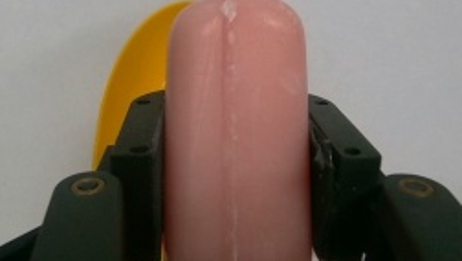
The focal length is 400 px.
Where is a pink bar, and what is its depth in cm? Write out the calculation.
Position in the image: (237, 114)
Opposite edges: (165, 174), (307, 174)
Span in pixels = 307 - 165 = 142 px
Actual span: about 2.7 cm
Depth = focal length * actual span / span in pixels = 400 * 2.7 / 142 = 7.6 cm
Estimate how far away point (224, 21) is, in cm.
7.1
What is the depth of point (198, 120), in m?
0.071
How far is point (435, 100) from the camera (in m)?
0.196
